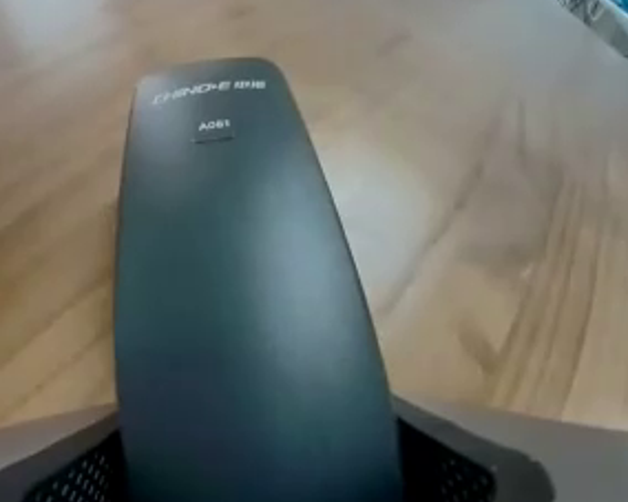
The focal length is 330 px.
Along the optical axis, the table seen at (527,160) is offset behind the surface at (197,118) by 0.099m.
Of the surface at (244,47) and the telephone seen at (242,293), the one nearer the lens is the telephone seen at (242,293).
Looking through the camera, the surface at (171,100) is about 0.093m away.
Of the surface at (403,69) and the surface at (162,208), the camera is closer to the surface at (162,208).
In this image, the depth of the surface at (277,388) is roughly 0.075m.
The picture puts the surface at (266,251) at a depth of 0.082m.
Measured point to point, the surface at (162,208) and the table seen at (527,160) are 0.209m apart.
